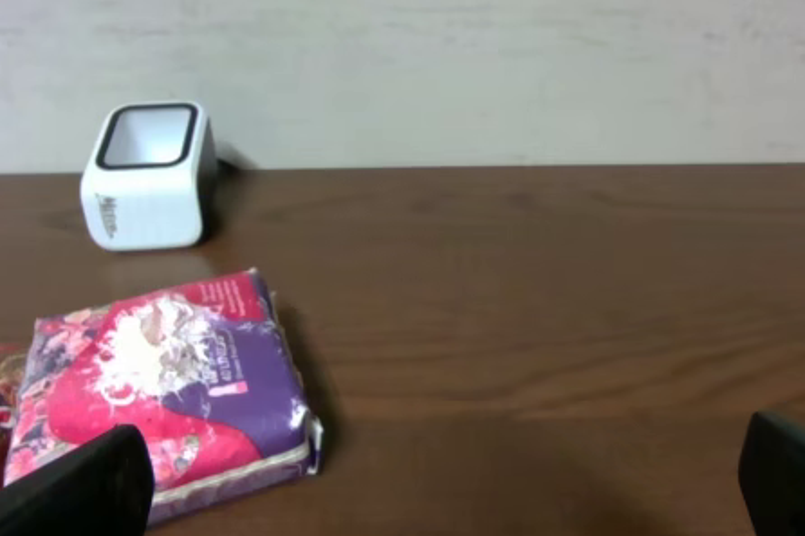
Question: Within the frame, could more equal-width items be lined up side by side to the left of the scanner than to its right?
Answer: no

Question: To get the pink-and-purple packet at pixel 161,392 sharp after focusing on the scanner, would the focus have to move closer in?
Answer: yes

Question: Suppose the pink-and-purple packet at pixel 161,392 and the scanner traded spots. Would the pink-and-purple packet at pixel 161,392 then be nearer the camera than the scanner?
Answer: no

